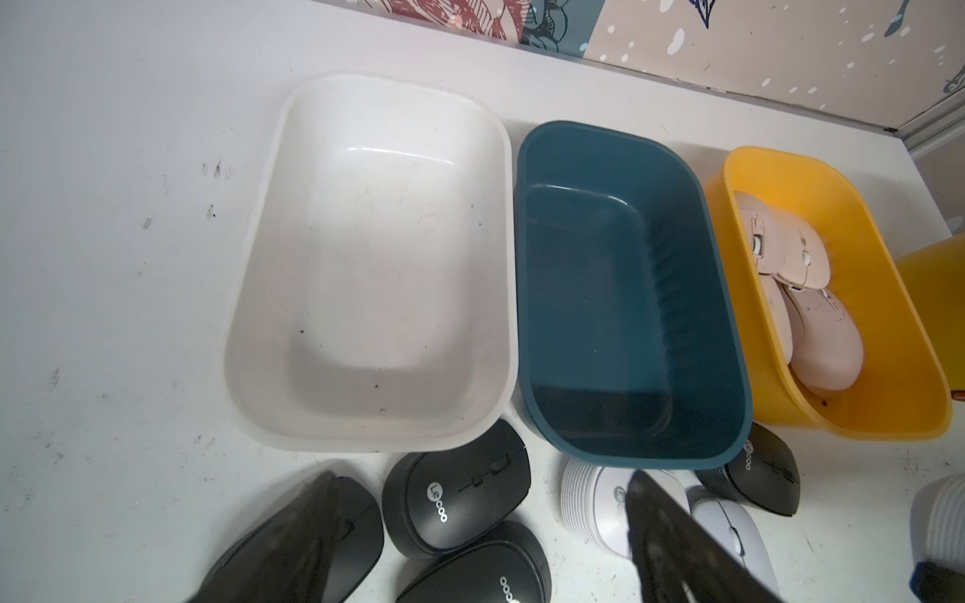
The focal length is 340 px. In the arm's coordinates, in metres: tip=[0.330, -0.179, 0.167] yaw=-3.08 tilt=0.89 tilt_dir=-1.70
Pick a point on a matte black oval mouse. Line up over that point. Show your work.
Matte black oval mouse: pixel (497, 570)
Spot straight below the gripper: (432, 465)
Gap right in the image: about 0.041 m
Gap up in the image: about -0.052 m
Image right, in the arm's axes = (cos(yaw), sin(yaw)) = (cos(-3.08), sin(-3.08)) = (-0.998, -0.062)
Image up, in the arm's axes = (-sin(yaw), cos(yaw)) = (0.062, -0.998)
Move = gap right * image right + gap up * image up = 0.041 * (-0.998, -0.062) + (-0.052) * (0.062, -0.998) = (-0.044, 0.049) m
Goal = tip + move = (0.330, -0.179) + (-0.044, 0.049) = (0.286, -0.130) m
Distance to move = sqrt((-0.044)^2 + 0.049^2) = 0.066 m
Lined up before moving (within 0.02 m)? 0.066 >= 0.02, so no
